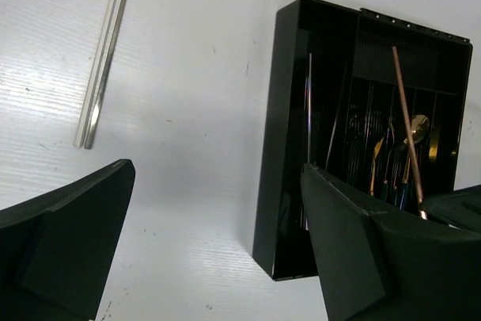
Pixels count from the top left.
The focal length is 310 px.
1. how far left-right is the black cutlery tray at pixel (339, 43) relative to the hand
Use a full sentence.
Lining my fingers up with the black cutlery tray at pixel (339, 43) takes a sideways move of 0.146 m right.
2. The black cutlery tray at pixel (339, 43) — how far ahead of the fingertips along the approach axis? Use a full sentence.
The forward distance from the fingertips along the tool axis to the black cutlery tray at pixel (339, 43) is 0.257 m.
